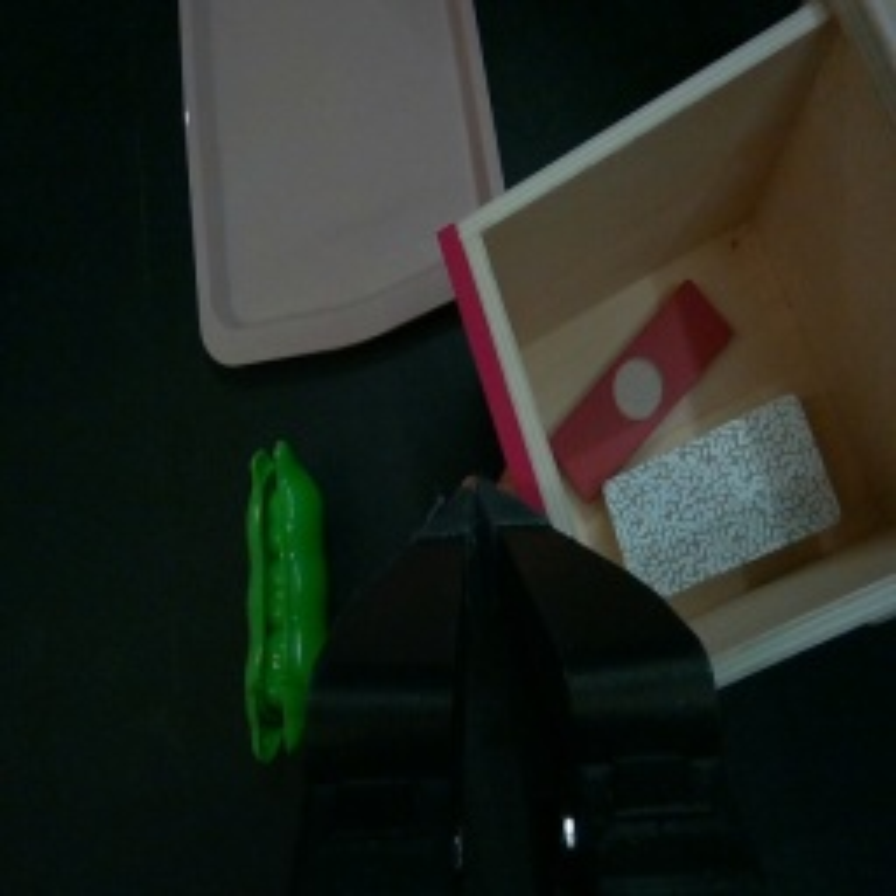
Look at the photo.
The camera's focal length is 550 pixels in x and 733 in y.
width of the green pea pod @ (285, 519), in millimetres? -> 27 mm
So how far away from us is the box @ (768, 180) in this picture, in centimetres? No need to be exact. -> 20 cm
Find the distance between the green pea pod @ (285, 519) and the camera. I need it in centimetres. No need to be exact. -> 21 cm
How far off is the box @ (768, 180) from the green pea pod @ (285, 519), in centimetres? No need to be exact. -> 20 cm
